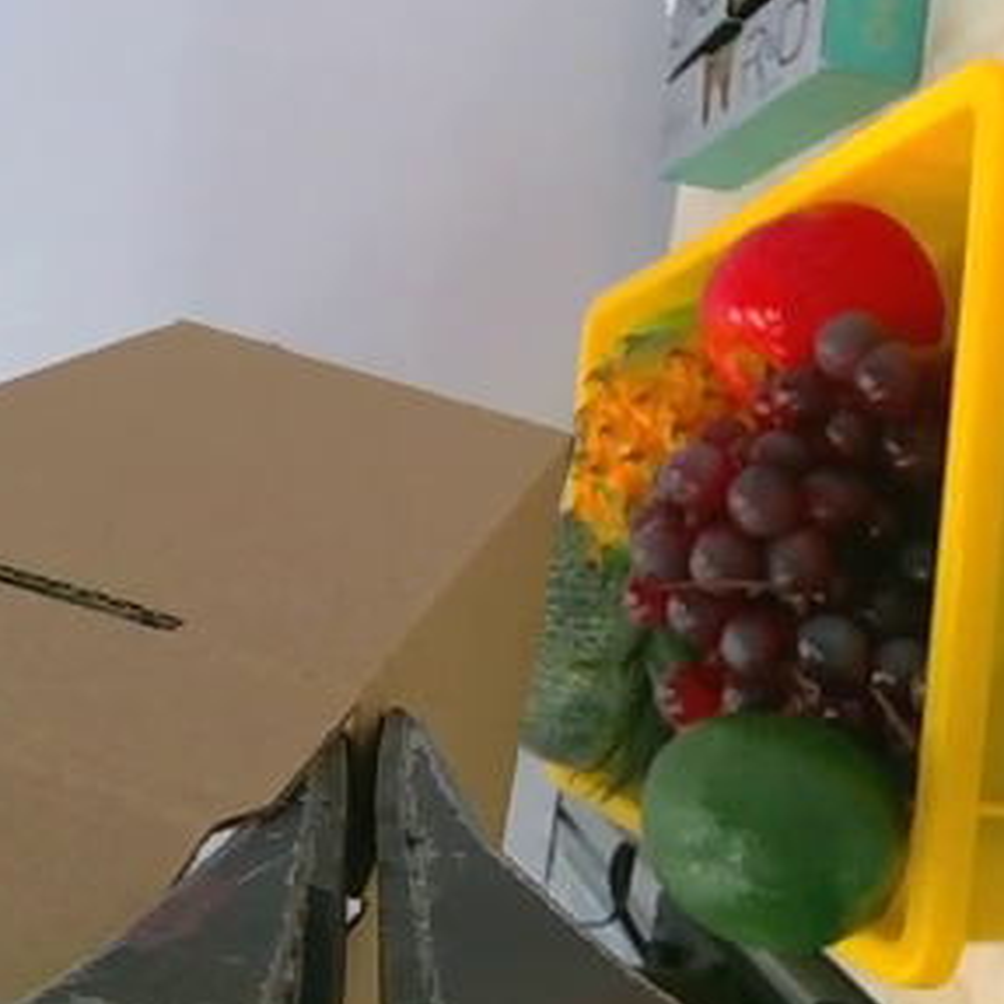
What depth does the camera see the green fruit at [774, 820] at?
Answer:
35.3 cm
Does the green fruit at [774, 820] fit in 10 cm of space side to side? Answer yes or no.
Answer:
yes
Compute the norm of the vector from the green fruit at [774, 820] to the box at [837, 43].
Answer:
31.1 cm
